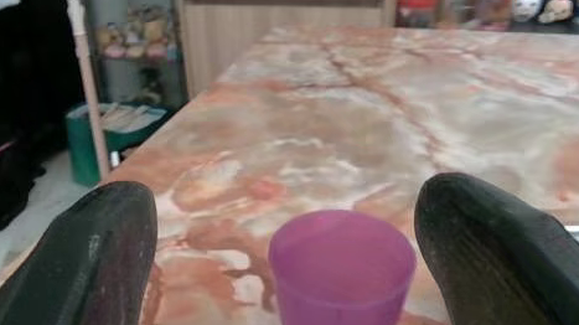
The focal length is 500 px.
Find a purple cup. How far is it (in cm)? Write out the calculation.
Pixel: (341, 263)
Edges: (275, 279), (397, 320)
Span in pixels = sqrt((397 - 275)**2 + (320 - 279)**2) = 129 px
True span ~ 6.4 cm
Distance = focal length * true span / span in pixels = 500 * 6.4 / 129 = 24.8 cm
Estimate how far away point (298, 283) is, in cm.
26.2
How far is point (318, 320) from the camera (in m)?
0.24
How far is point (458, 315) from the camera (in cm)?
8.7
